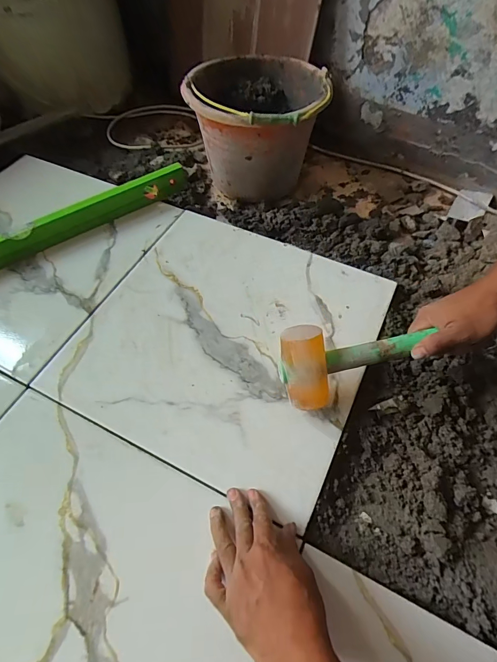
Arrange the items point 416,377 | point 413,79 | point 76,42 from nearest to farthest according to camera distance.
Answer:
point 416,377, point 413,79, point 76,42

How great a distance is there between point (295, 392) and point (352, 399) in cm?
10.1

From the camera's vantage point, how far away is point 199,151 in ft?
2.88

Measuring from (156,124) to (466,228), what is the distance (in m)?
0.78

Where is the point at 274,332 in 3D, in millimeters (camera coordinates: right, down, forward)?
(38, 3, 536)

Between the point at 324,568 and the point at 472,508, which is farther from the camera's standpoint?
the point at 472,508

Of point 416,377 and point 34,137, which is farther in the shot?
point 34,137

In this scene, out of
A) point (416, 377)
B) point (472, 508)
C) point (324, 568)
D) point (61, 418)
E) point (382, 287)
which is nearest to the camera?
point (324, 568)

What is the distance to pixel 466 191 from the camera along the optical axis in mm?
768

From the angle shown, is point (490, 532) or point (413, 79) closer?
point (490, 532)

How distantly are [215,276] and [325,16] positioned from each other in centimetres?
55.5

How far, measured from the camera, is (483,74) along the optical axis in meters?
0.64

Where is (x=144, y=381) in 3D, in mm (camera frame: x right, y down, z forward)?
(-141, 69, 499)

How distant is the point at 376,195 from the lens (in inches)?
31.12

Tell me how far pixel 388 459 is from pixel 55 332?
50.0 centimetres

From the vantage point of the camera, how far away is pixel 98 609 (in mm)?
366

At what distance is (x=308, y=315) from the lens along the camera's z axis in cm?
54.9

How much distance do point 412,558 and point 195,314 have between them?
1.339 ft

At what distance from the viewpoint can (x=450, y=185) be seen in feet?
2.58

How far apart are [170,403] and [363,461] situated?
0.846ft

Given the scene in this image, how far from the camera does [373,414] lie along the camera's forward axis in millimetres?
491

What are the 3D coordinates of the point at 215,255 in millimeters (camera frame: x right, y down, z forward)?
(-55, -126, 616)

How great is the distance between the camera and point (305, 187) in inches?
32.27
